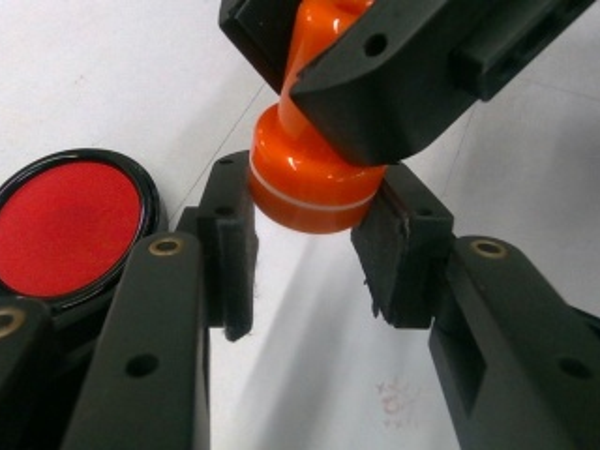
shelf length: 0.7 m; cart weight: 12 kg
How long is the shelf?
The shelf is 0.7 m long.
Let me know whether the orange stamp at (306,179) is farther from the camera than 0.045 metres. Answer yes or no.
yes
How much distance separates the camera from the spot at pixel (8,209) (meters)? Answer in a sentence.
Measured from the camera, the spot at pixel (8,209) is 0.146 metres away.
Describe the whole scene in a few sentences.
Black gripper fingers reach in over a white surface, with a shiny orange object between them. A round red pad in a black rim lies at the left. There are faint red marks on the surface near the bottom.
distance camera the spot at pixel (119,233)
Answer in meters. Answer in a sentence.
The spot at pixel (119,233) appears at a camera distance of 0.141 metres.
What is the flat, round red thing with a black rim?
It looks like a red ink pad.
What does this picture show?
It shows a close view of black gripper parts around a glossy orange object above a white surface, with a round red pad nearby.
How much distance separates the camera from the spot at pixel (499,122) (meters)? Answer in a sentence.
The spot at pixel (499,122) has a depth from the camera of 0.179 metres.
